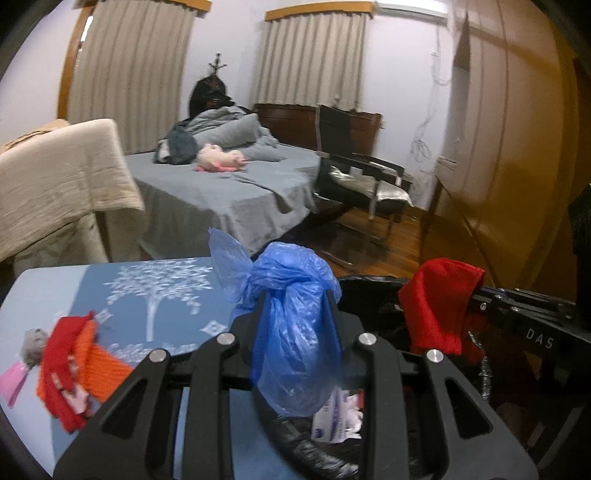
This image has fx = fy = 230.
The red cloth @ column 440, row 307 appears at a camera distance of 14cm.
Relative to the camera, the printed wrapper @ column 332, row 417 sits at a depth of 27cm.
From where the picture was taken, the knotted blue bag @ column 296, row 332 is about 10cm away.
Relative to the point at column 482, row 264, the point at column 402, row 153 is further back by 176cm.
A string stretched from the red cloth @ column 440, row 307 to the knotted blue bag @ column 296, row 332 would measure 11cm.
